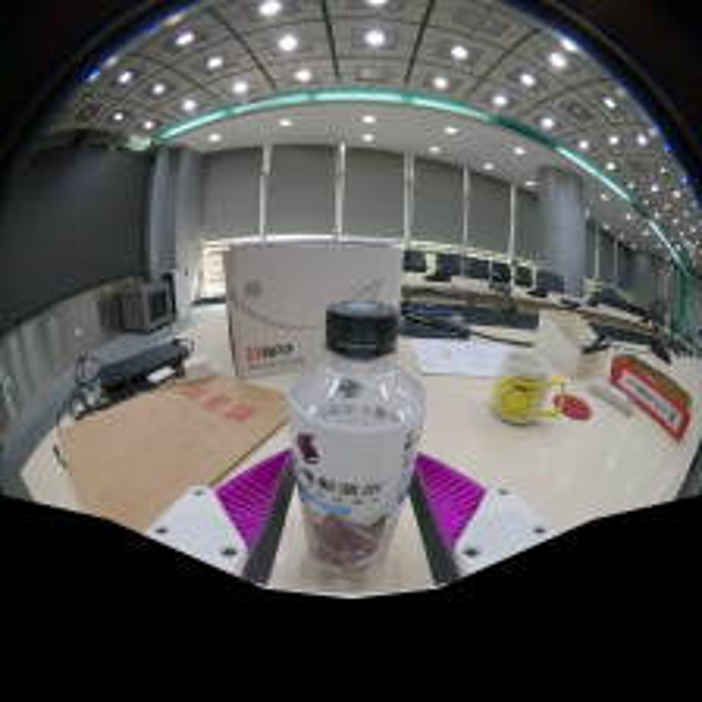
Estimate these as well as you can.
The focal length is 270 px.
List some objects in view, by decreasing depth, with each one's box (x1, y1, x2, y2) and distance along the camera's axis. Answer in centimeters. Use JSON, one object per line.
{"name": "black office chair", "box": [514, 266, 533, 288], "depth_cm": 511.0}
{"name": "black office chair", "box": [489, 260, 511, 282], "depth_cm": 507.9}
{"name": "black office chair", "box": [464, 257, 489, 279], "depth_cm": 499.2}
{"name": "black office chair", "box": [404, 251, 426, 273], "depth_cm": 495.2}
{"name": "black office chair", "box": [436, 254, 461, 276], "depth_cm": 491.8}
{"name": "black office chair", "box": [536, 270, 564, 295], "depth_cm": 294.2}
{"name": "white paper sheet", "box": [407, 338, 514, 376], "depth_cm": 57.7}
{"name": "white open box", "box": [533, 310, 608, 379], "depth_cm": 51.1}
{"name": "white power adapter", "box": [182, 357, 213, 382], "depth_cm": 42.3}
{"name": "white cardboard box", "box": [223, 241, 401, 379], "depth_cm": 41.9}
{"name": "red round coaster", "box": [555, 395, 592, 420], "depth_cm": 36.0}
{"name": "black electronic device", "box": [100, 342, 188, 395], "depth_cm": 35.8}
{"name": "yellow and white mug", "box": [492, 351, 567, 423], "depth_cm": 32.0}

